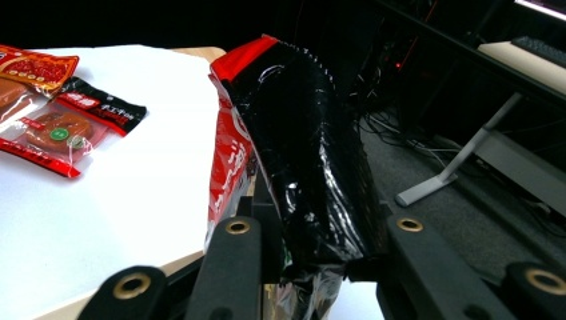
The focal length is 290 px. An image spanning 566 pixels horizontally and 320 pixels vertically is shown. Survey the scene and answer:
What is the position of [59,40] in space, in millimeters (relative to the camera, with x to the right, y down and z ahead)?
(-838, -454, 1082)

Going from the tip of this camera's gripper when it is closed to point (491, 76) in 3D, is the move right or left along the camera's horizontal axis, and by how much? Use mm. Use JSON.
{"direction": "right", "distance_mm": 589}

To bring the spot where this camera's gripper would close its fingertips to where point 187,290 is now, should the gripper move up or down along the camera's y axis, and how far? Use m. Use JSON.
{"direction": "down", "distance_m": 0.021}

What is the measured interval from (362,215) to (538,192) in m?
1.673

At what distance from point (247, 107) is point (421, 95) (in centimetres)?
170.1

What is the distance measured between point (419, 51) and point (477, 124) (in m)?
0.574

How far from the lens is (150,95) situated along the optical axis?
1.491ft

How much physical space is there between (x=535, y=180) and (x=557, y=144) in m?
0.291

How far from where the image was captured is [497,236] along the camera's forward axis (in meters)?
1.403

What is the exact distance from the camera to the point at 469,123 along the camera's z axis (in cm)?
179.5

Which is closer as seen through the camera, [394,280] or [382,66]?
[394,280]

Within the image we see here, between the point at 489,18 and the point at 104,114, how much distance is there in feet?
4.762

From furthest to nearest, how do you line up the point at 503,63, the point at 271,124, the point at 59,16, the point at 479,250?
1. the point at 479,250
2. the point at 59,16
3. the point at 503,63
4. the point at 271,124

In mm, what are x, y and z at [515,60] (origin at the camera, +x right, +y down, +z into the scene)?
(725, -311, 890)

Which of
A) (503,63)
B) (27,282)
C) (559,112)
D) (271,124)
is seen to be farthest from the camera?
(503,63)

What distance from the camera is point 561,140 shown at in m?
1.391

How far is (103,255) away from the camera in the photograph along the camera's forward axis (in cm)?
26.8

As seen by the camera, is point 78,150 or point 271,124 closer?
point 271,124

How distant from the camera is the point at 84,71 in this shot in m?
0.454

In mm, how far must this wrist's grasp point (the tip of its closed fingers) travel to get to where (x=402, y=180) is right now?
1568

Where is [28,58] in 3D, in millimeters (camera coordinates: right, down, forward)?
(-374, -152, 425)

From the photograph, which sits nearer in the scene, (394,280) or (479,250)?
(394,280)

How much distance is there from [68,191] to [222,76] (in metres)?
0.283

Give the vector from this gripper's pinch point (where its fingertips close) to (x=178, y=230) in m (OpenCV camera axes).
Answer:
(-0.118, 0.065, 0.192)

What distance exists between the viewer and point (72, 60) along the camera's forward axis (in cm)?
42.8

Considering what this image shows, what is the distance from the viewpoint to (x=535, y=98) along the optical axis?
29.94 inches

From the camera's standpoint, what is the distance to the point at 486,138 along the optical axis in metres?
1.385
